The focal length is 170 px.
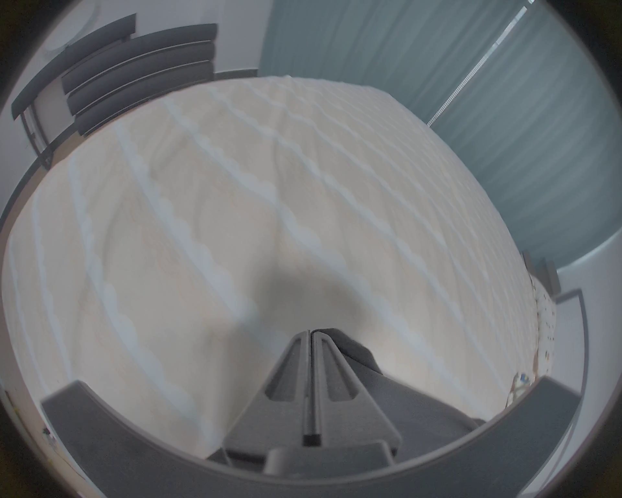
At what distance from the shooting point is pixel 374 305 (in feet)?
0.446

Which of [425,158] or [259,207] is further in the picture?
[425,158]

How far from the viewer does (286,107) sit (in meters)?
0.225

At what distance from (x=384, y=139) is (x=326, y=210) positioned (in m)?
0.267

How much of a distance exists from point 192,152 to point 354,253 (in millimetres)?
193

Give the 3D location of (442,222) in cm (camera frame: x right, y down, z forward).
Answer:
(22.1, -4.5, 23.6)

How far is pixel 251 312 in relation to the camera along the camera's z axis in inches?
4.12

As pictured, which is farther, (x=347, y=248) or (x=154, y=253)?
(x=347, y=248)

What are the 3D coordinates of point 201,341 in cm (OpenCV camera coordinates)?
(-6.9, 5.9, 8.7)

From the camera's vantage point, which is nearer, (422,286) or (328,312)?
(328,312)

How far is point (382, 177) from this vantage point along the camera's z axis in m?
0.219

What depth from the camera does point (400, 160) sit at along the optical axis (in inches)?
10.72

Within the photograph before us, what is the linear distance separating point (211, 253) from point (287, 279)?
0.058 m

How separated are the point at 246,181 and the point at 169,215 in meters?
0.073

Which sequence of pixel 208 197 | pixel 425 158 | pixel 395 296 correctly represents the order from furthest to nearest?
1. pixel 425 158
2. pixel 395 296
3. pixel 208 197

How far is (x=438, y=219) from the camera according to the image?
23.5 cm

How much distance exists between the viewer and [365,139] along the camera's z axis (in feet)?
0.845

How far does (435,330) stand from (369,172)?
213 mm

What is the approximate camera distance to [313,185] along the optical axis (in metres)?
0.167

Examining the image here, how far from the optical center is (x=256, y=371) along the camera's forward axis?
3.58 inches

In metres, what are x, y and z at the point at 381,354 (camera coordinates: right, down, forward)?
(0.060, 0.089, 0.120)

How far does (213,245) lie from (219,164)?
87 millimetres

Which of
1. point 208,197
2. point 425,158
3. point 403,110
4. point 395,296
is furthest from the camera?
point 403,110
